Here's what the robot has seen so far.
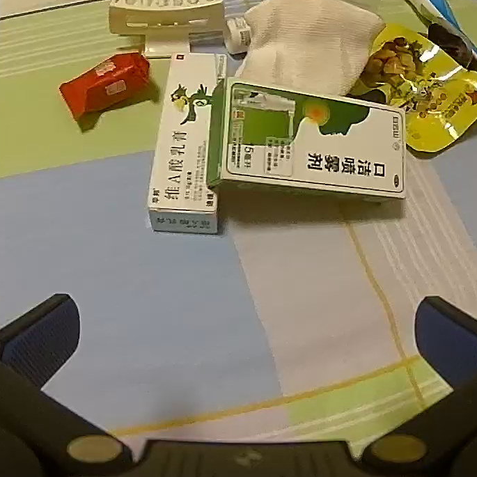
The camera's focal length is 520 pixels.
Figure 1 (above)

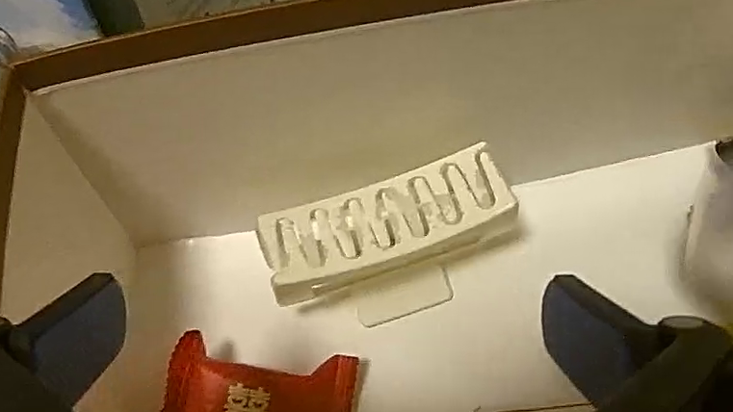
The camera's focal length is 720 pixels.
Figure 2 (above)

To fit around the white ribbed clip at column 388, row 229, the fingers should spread 30 millimeters.
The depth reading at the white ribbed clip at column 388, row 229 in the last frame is 230 millimeters.
